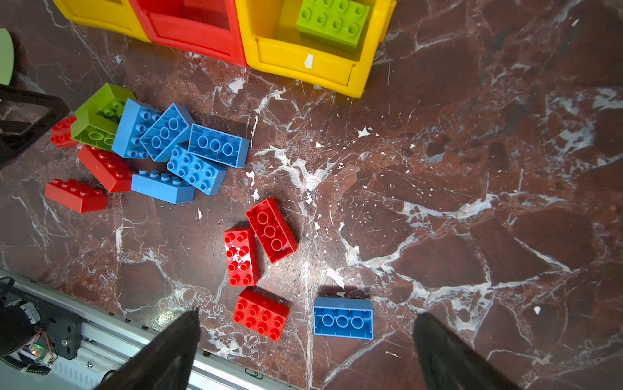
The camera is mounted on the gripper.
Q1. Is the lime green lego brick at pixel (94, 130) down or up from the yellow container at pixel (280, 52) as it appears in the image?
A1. down

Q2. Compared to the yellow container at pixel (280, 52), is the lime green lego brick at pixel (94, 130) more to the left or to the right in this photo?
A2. left

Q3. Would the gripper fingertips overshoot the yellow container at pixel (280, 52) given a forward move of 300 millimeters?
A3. yes

